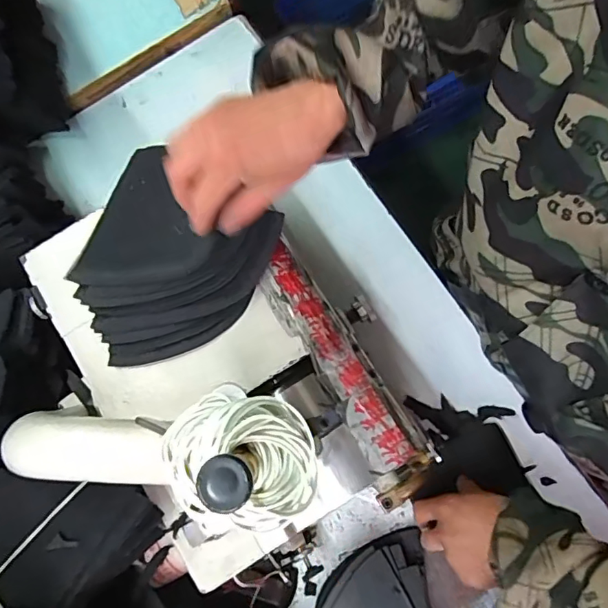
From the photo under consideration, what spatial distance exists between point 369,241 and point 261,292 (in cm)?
20.2

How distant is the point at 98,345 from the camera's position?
1.430ft

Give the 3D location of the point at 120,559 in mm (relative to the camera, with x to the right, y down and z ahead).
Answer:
(-137, 191, 376)

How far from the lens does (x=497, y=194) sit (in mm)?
330

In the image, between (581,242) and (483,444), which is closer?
(581,242)

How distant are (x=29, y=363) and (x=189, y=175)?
26.4cm

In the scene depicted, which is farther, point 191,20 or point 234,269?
point 191,20

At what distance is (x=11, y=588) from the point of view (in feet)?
1.074

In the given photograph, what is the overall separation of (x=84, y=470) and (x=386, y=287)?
37.6 centimetres

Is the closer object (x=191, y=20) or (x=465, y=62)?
(x=465, y=62)

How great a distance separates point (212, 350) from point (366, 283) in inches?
8.82

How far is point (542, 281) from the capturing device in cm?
34.4

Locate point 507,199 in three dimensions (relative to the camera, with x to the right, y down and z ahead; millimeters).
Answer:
(131, -67, 323)

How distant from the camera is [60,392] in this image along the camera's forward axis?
0.479 meters

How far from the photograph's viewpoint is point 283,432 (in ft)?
0.817

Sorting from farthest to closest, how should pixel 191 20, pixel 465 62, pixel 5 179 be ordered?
pixel 191 20 > pixel 5 179 > pixel 465 62

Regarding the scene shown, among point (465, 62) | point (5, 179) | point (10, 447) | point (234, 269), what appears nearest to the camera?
point (10, 447)

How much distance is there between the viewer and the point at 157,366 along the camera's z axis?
0.437 meters

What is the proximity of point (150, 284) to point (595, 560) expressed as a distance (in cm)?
40.1

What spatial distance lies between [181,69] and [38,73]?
171mm

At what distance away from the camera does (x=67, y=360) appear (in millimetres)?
496

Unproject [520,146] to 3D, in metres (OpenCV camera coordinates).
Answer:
(0.138, -0.100, 0.319)

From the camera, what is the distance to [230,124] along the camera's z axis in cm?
35.6
